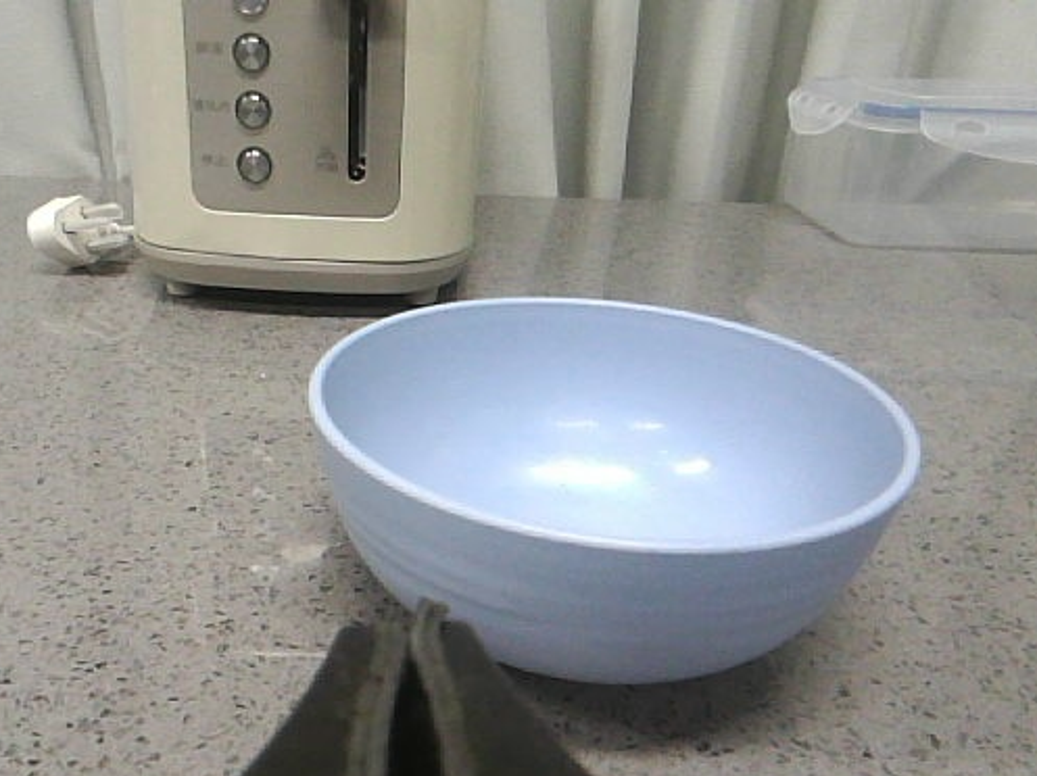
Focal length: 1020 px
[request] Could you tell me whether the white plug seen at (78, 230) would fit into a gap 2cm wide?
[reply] Nope.
